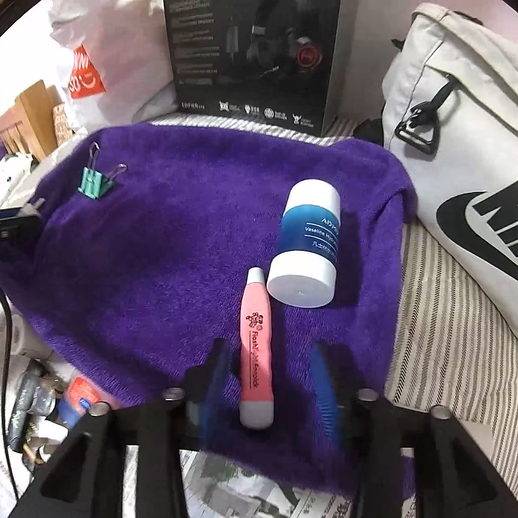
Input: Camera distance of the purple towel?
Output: 16.6 centimeters
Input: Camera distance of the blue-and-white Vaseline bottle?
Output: 12.6 centimeters
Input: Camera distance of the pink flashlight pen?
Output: 12.3 centimeters
